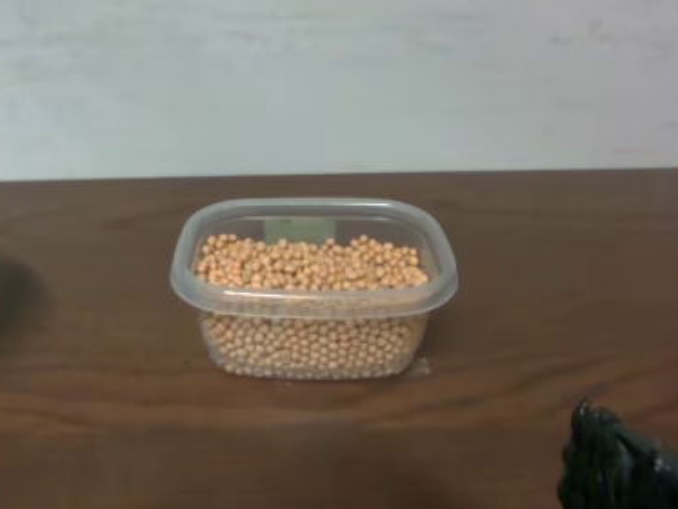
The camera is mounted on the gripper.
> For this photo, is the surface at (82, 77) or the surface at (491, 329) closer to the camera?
the surface at (491, 329)
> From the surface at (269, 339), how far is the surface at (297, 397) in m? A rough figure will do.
0.04 metres
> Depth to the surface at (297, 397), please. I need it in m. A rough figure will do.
0.34 metres
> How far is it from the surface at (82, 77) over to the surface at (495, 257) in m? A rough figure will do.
0.41 metres
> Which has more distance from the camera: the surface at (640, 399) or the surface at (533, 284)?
the surface at (533, 284)
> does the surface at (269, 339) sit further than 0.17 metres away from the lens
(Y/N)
Y
